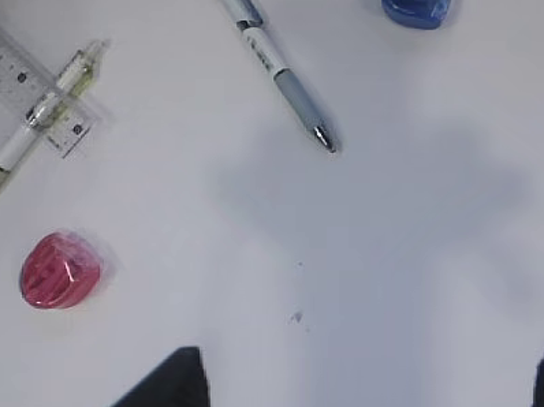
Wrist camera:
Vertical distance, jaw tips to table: 248 mm
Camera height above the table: 370 mm
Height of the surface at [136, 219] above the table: 0 mm
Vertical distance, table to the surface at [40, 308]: 18 mm
